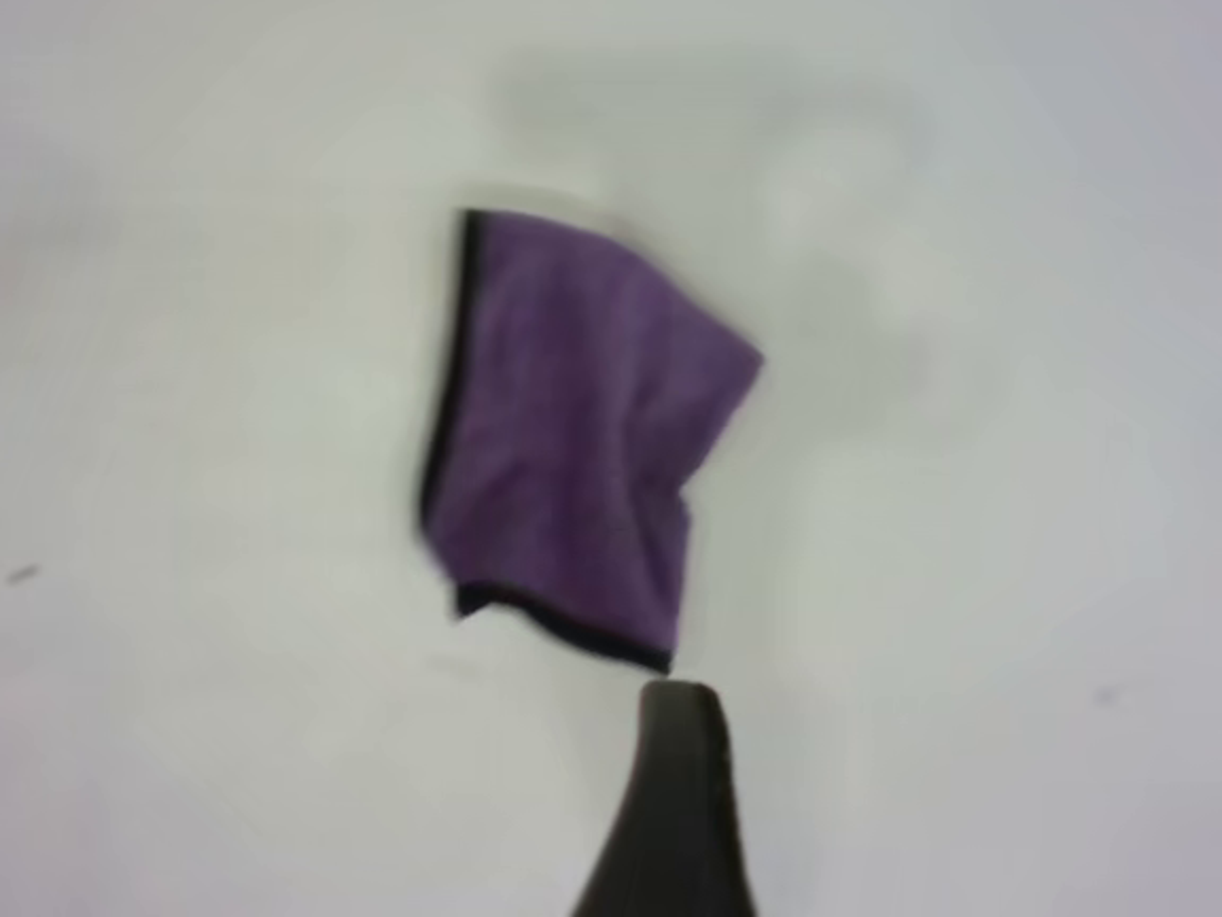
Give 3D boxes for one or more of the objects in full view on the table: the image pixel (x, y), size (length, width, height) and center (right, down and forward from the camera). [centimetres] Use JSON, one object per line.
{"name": "purple cloth", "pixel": [584, 391], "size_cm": [13.0, 9.7, 1.9], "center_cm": [-1.1, -0.4, 41.2]}

